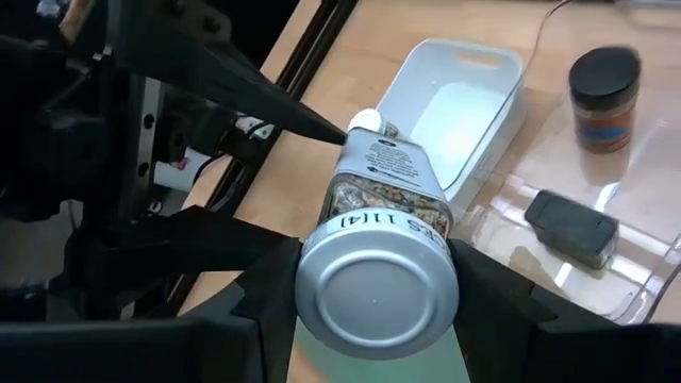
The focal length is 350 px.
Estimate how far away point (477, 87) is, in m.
0.43
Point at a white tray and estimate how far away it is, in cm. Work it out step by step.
Position in the image: (458, 106)
Edges: (395, 76), (505, 148)
Size in the image = √((505 − 395)² + (148 − 76)²) = 131 px
Physical size ≈ 15.4 cm
Depth = focal length × physical size / size in the image = 350 × 15.4 / 131 = 41.1 cm
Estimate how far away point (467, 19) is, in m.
0.48
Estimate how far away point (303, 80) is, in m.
0.65
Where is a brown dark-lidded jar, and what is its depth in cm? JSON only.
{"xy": [604, 98], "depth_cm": 25.9}
